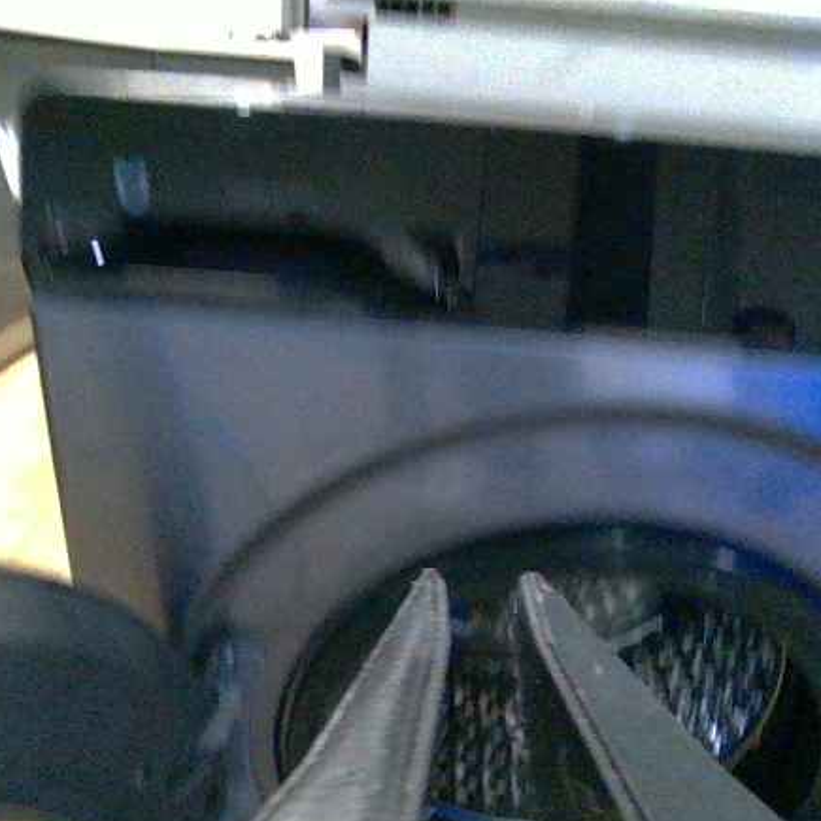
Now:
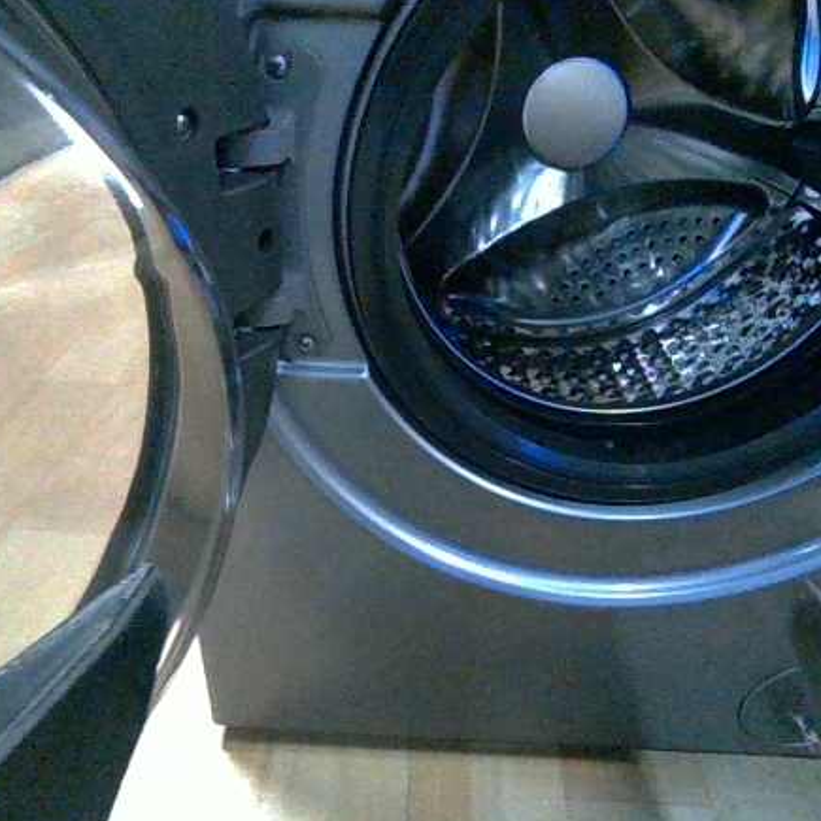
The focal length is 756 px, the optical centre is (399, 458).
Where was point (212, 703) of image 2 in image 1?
out of view
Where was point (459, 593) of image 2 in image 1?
out of view
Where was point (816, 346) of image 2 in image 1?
hidden
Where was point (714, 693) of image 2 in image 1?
out of view
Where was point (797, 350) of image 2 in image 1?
hidden
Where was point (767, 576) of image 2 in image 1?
out of view
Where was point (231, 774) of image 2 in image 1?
out of view
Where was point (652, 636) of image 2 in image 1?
out of view
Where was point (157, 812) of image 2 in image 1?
out of view
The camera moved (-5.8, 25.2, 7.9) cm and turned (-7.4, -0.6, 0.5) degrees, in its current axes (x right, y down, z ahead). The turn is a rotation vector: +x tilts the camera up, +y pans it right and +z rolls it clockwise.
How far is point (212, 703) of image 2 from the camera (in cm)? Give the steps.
In image 1: out of view, so can't triangulate
Depth by eye ≈ 65.6 cm
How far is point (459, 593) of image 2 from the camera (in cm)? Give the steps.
In image 1: out of view, so can't triangulate
Depth by eye ≈ 56.3 cm
